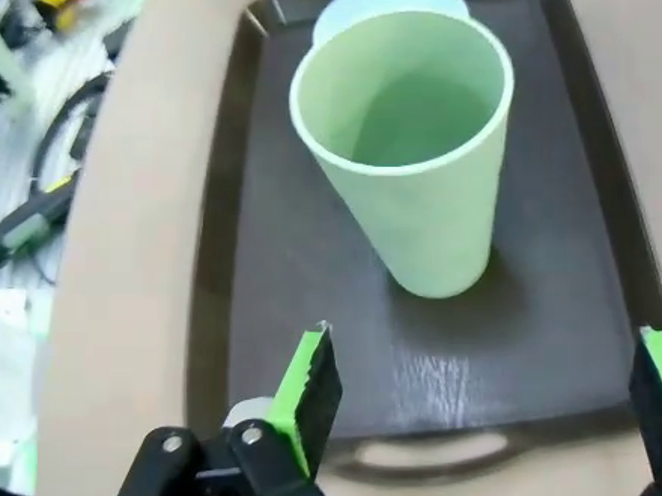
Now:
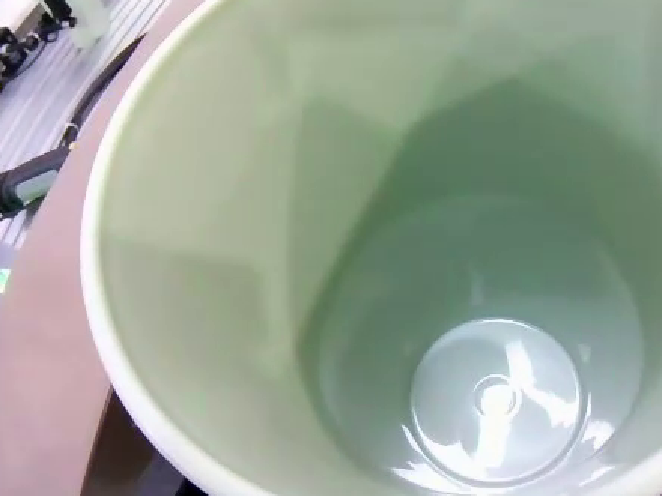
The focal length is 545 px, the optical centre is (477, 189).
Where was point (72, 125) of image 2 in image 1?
[34, 178]
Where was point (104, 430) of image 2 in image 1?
[193, 307]
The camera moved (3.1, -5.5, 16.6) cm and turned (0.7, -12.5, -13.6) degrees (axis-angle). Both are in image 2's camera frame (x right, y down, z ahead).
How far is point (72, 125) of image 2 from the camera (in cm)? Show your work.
Same point in image 1: (34, 178)
Lens distortion: too large to triangulate
Depth ≈ 51.8 cm
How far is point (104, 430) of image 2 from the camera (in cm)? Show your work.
Same point in image 1: (193, 307)
Lens distortion: too large to triangulate
Depth ≈ 16.9 cm
